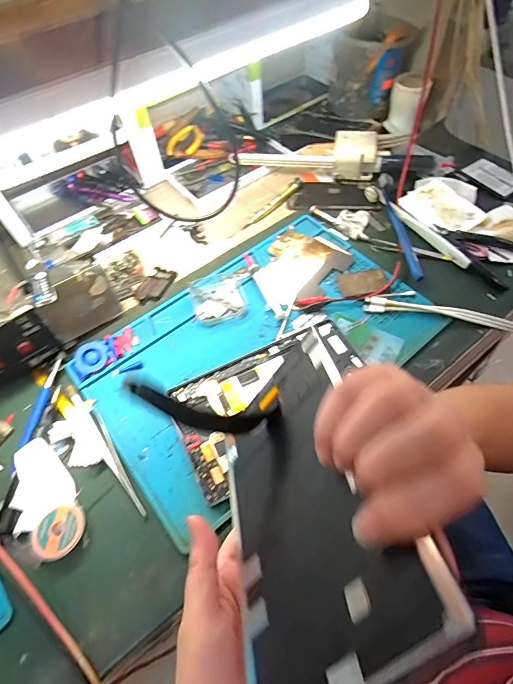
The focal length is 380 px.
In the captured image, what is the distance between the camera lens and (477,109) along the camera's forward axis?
59.3cm

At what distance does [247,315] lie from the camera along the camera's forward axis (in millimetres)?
466

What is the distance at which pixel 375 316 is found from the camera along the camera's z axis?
1.481 ft

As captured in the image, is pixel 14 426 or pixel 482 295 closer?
pixel 14 426

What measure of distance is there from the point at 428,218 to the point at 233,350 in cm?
33.1

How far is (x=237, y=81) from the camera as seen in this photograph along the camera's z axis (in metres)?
0.63

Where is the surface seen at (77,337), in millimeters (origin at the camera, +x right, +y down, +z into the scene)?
(-210, -6, 450)

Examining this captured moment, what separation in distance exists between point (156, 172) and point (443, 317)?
0.47 metres

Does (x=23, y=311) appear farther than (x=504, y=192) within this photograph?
No

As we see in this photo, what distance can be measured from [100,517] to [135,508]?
33 mm

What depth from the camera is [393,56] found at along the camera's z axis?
24.64 inches

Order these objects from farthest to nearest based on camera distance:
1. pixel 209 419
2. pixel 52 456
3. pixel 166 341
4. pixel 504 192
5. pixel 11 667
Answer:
pixel 504 192, pixel 166 341, pixel 52 456, pixel 11 667, pixel 209 419

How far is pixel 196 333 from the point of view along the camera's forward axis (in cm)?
45.5

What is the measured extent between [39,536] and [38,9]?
40.0 centimetres

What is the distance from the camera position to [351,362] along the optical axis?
418 mm

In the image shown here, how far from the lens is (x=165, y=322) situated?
46.3 cm

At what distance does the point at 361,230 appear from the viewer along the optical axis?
1.729 feet

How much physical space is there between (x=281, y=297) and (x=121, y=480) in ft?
0.87

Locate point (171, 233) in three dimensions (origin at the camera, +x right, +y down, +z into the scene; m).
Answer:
(-0.123, -0.158, 0.557)

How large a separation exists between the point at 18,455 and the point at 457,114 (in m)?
0.78

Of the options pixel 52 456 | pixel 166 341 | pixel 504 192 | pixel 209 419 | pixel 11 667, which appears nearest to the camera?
pixel 209 419

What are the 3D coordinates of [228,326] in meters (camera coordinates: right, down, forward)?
(-0.034, -0.018, 0.461)
